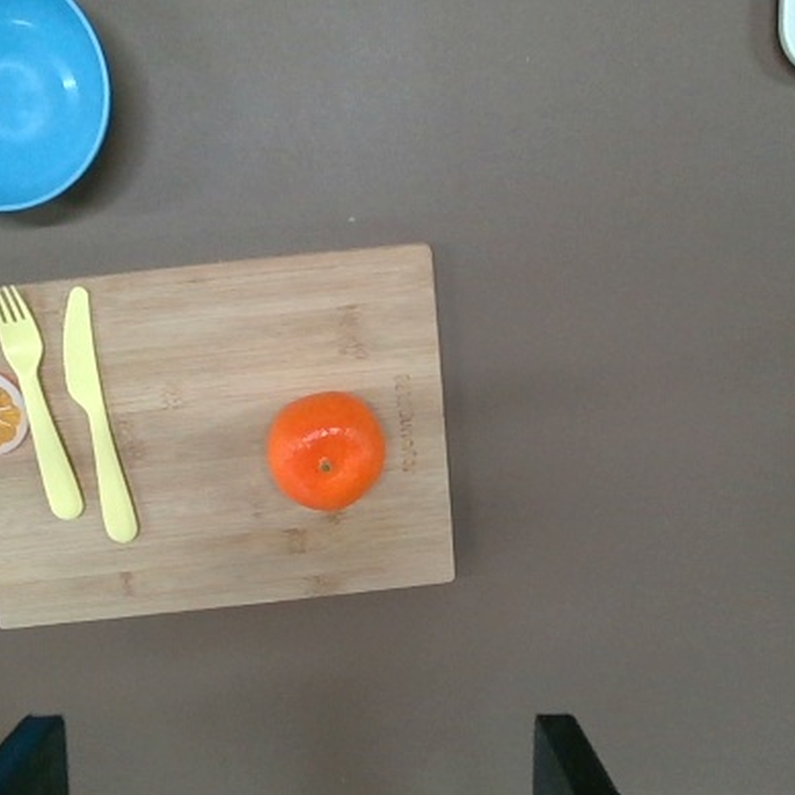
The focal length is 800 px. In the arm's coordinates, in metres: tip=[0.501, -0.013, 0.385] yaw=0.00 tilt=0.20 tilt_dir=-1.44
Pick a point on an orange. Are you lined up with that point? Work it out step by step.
Orange: at (326, 449)
Spot straight below the gripper: (320, 367)
Gap right in the picture ≈ 0.003 m
Gap up in the picture ≈ -0.039 m
Picture right, in the arm's axes = (cos(yaw), sin(yaw)) = (cos(0.00), sin(0.00)) = (1.000, 0.000)
Picture up, in the arm's axes = (-sin(yaw), cos(yaw)) = (0.000, 1.000)
Move = gap right × picture right + gap up × picture up = 0.003 × (1.000, 0.000) + (-0.039) × (0.000, 1.000) = (0.003, -0.039) m
New position = tip + move = (0.501, -0.013) + (0.003, -0.039) = (0.504, -0.052) m
Distance to move = √(0.003² + (-0.039)²) = 0.039 m
Lined up (within 0.02 m)? 0.039 ≥ 0.02, so no
